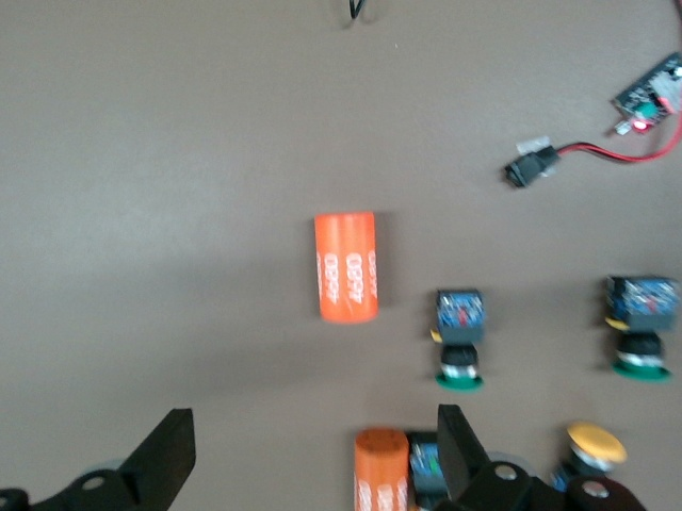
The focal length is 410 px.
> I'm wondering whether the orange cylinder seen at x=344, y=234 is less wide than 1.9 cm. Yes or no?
no
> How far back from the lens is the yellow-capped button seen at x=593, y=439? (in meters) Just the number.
0.328
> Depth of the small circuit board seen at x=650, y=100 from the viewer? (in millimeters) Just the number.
302
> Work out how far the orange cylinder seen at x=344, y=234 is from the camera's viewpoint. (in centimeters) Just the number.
30.5
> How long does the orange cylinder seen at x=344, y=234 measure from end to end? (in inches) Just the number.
3.3
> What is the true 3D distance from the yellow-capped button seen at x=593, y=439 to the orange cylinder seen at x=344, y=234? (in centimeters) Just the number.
25.8
